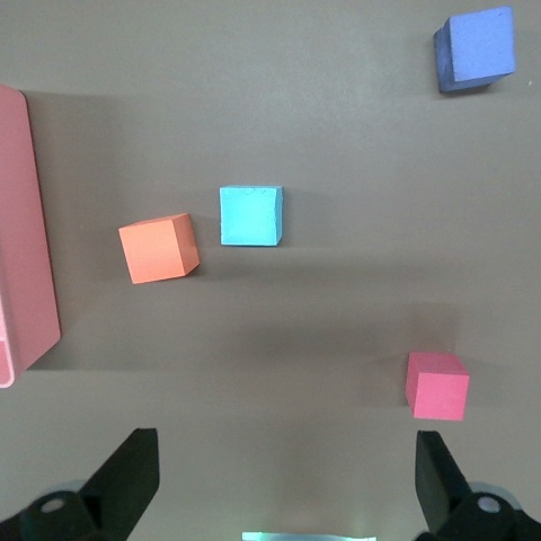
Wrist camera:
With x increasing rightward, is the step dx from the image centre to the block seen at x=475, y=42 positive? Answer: Yes.
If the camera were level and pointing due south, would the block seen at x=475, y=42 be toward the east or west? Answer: West.
